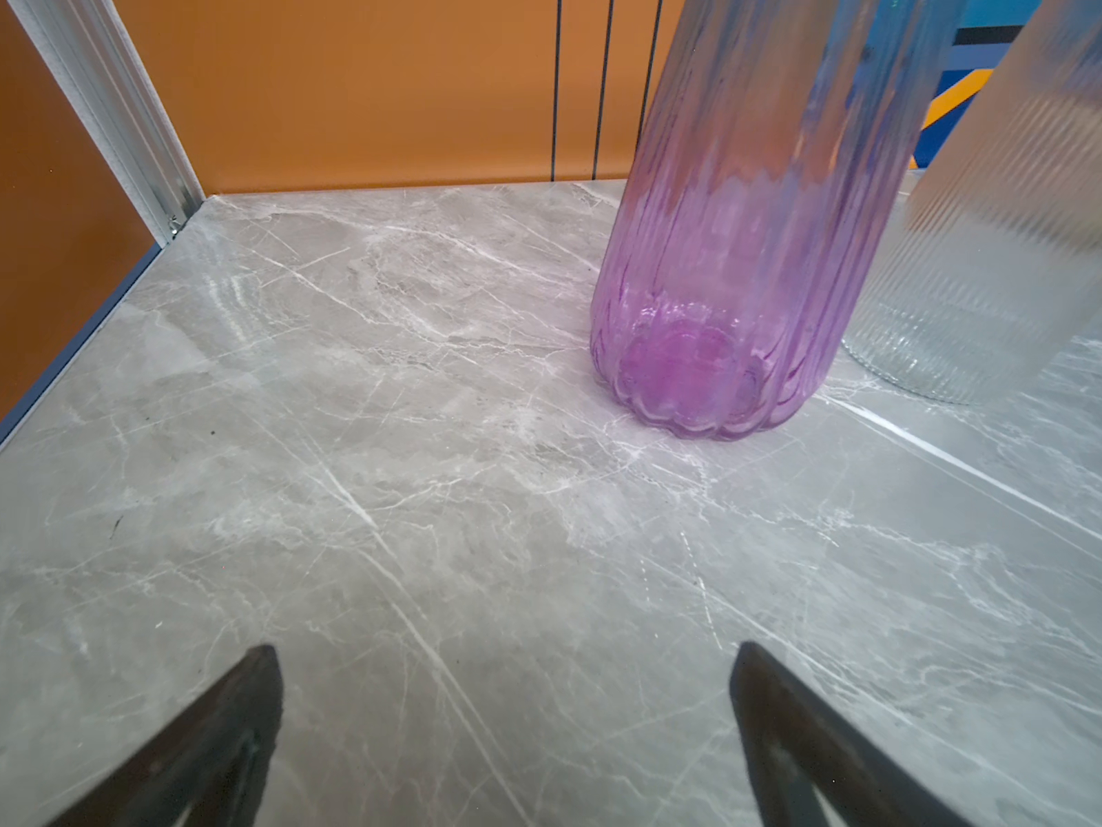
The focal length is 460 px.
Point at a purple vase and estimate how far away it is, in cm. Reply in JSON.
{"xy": [797, 87], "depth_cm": 12.7}
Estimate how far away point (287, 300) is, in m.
0.291
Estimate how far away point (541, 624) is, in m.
0.165
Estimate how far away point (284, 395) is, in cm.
24.0
